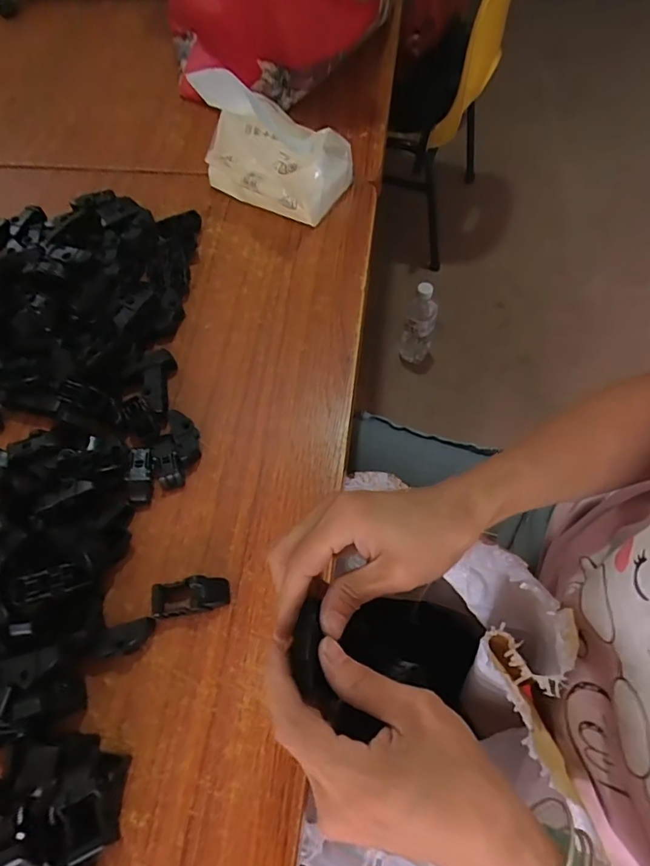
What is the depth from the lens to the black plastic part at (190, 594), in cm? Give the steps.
Edge pixels: (150, 602), (230, 589)
Actual span across the line of sight: about 5.5 cm
Apparent span = sqrt((230 - 150)^2 + (602 - 589)^2) = 81 px
Focal length: about 490 px
Depth = focal length * actual span / apparent span = 490 * 5.5 / 81 = 33.3 cm
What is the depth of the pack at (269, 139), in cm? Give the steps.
Edge pixels: (187, 79), (353, 173)
Actual span across the line of sight: about 18.9 cm
Apparent span = sqrt((353 - 187)^2 + (173 - 79)^2) = 191 px
Depth = focal length * actual span / apparent span = 490 * 18.9 / 191 = 48.5 cm
